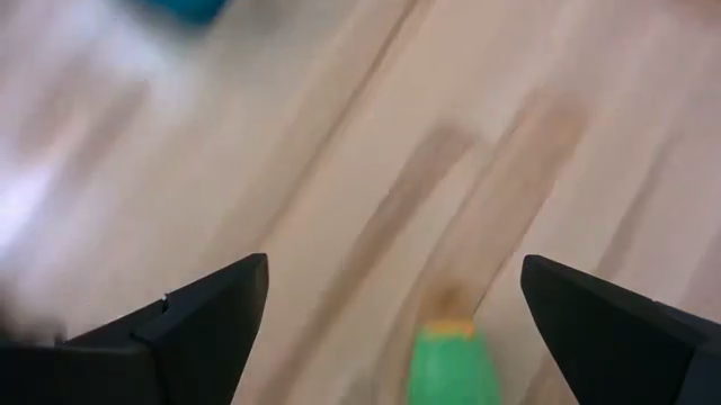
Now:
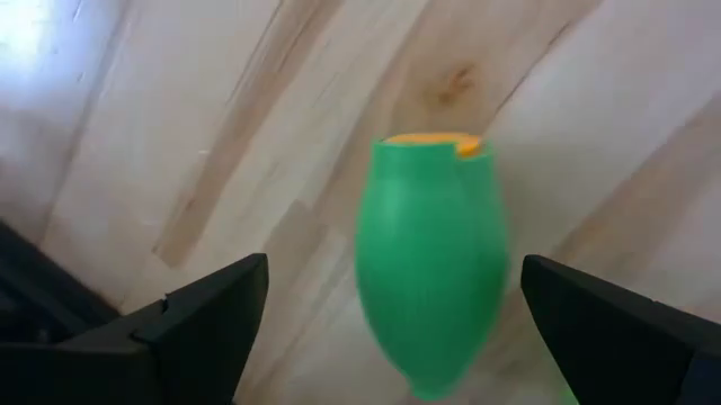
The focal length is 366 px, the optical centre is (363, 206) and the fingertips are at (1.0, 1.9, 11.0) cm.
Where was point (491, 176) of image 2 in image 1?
[485, 347]
